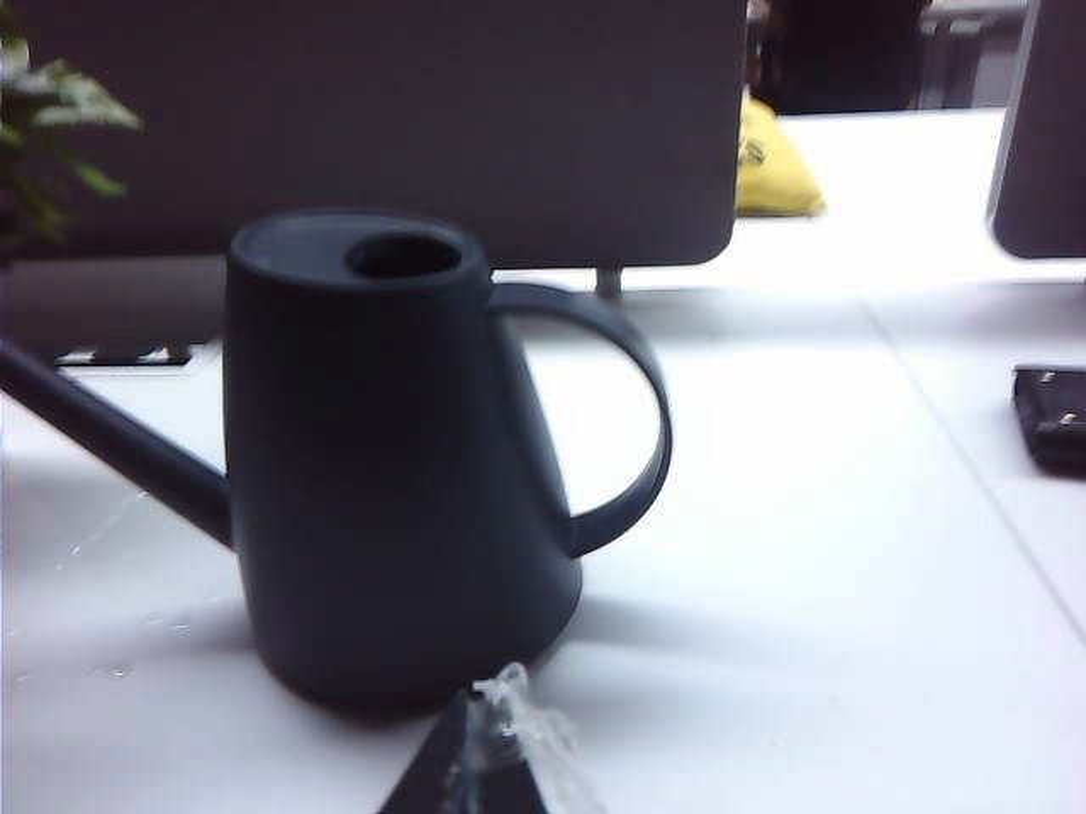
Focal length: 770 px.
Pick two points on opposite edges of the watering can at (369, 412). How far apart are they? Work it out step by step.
Actual span: about 19.2 cm
Edge pixels: (228, 263), (567, 620)
Apparent span = sqrt((567 - 228)^2 + (620 - 263)^2) = 492 px
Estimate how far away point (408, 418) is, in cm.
25.4
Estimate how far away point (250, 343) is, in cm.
25.5
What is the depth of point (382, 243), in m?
0.280
